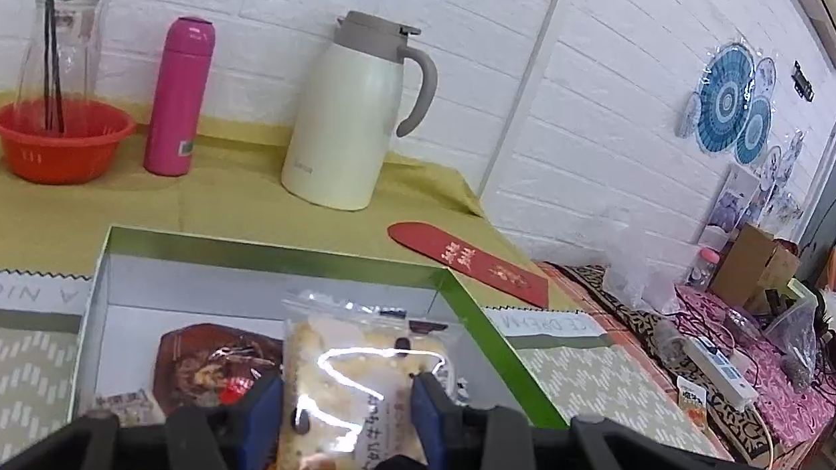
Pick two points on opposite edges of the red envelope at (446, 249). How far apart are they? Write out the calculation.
True size ~ 23.0 cm
Endpoints: (392, 224), (548, 296)
Size in pixels = sqrt((548 - 392)**2 + (296 - 224)**2) = 172 px
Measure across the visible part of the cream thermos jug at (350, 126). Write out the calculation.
True size ~ 26.6 cm
Endpoints: (312, 204), (402, 23)
Size in pixels = sqrt((402 - 312)**2 + (204 - 23)**2) = 202 px
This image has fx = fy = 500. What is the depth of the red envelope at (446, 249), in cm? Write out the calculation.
Distance = focal length * true size / size in pixels = 500 * 23.0 / 172 = 66.9 cm
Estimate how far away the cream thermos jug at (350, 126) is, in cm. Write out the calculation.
Distance = focal length * true size / size in pixels = 500 * 26.6 / 202 = 65.8 cm
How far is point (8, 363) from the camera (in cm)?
25.8
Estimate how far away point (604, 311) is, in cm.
84.2
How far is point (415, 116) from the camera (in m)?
0.610
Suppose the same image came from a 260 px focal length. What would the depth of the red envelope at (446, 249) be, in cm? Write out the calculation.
Distance = focal length * true size / size in pixels = 260 * 23.0 / 172 = 34.8 cm
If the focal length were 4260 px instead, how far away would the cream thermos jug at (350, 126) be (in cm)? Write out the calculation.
Distance = focal length * true size / size in pixels = 4260 * 26.6 / 202 = 561.0 cm
